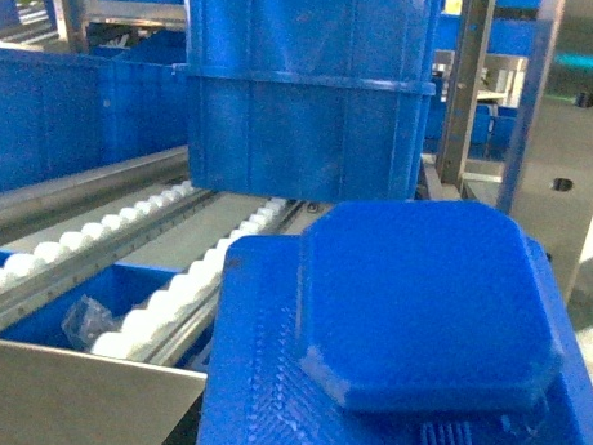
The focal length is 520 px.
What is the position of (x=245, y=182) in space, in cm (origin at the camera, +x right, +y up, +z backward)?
(-7.2, 5.7, -76.1)

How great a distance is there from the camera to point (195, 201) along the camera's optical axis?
762mm

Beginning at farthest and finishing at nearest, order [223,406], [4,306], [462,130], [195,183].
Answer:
[462,130] > [195,183] > [4,306] > [223,406]

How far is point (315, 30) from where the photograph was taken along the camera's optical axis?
0.676 metres

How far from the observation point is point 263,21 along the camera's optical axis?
0.686 meters

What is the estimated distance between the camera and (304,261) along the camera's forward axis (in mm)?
65

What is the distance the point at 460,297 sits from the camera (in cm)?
6.1

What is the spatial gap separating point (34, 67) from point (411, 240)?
0.684 metres

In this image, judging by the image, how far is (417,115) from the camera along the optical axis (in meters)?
0.675

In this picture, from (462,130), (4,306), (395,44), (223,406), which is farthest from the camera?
(462,130)

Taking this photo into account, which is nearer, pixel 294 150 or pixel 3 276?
pixel 3 276

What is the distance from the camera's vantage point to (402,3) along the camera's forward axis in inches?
25.30

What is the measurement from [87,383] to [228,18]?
1.801 ft

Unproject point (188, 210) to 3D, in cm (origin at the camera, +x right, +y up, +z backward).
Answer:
(-15.0, 1.5, -74.6)

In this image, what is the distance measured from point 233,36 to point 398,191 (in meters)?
0.296

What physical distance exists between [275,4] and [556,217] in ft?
1.626

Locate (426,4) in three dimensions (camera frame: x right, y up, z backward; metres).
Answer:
(0.156, 0.261, -0.637)

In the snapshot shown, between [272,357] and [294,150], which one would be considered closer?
[272,357]

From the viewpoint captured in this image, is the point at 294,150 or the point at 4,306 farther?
the point at 294,150

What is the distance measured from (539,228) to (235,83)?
0.506 meters

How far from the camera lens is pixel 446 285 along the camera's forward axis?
0.063 m

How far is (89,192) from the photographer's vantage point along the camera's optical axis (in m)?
0.665
